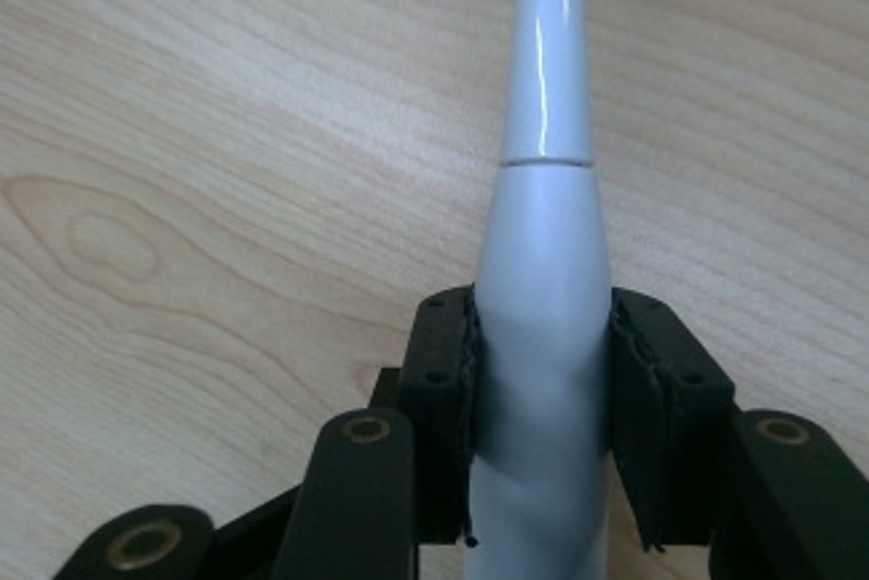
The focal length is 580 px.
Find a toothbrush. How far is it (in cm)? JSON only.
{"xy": [537, 559], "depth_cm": 9.1}
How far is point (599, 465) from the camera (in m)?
0.09
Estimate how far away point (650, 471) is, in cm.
8.0
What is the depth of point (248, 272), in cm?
13.4
